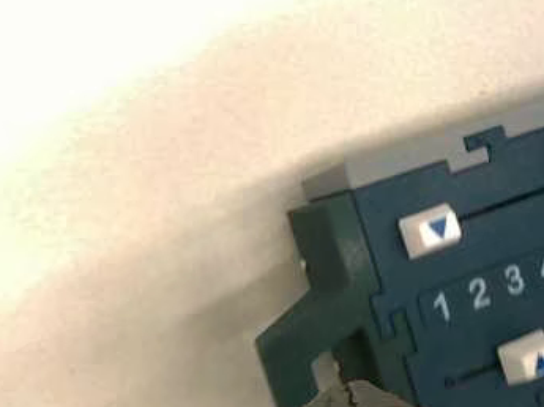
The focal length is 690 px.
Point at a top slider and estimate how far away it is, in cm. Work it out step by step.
Location: (431, 231)
Endpoints: (402, 240), (458, 221)
Size in the image = sqrt((458 - 402)^2 + (240 - 221)^2) = 59 px
Actual size: about 2.0 cm
Depth = focal length * actual size / size in the image = 690 * 2.0 / 59 = 23.4 cm
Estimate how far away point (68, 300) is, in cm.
30.6
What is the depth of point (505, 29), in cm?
34.0
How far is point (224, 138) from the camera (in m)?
0.316
